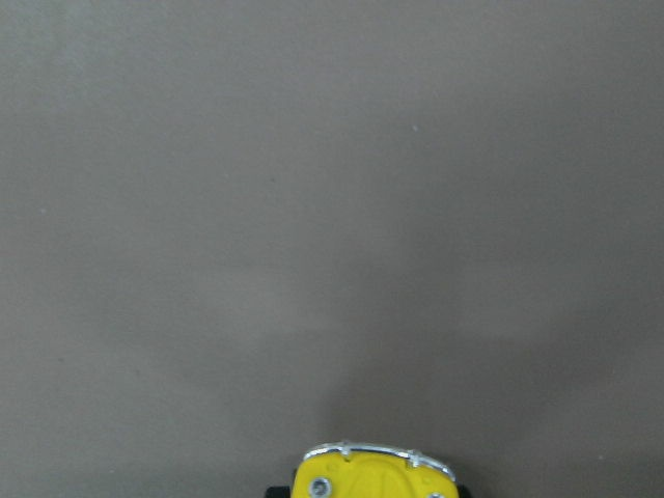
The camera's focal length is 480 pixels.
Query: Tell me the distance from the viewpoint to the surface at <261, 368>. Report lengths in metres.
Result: Roughly 0.167 m.
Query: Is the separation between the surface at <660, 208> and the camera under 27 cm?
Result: yes
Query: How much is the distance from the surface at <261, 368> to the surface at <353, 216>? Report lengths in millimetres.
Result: Roughly 61 mm.
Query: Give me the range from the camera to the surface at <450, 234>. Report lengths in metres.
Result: I'd say 0.163 m.
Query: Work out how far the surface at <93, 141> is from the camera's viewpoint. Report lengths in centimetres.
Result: 16.4 cm, roughly.
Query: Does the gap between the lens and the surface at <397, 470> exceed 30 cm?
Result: no
